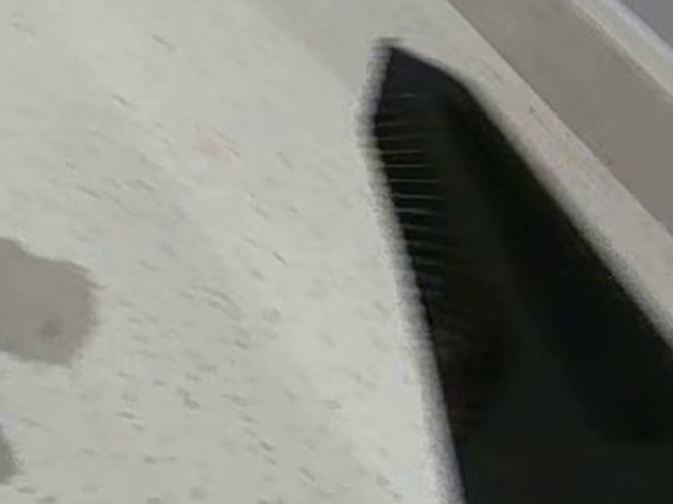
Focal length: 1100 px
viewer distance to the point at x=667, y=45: 44.7 centimeters
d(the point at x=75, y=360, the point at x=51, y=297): 2.0 centimeters
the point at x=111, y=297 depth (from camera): 30.9 centimeters
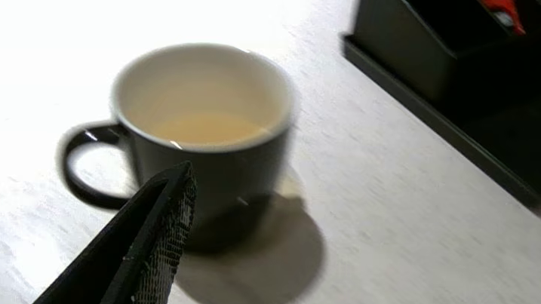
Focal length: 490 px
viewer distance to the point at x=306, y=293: 28.1 centimeters
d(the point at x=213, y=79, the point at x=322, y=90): 16.1 centimeters
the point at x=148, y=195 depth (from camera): 11.3 centimeters
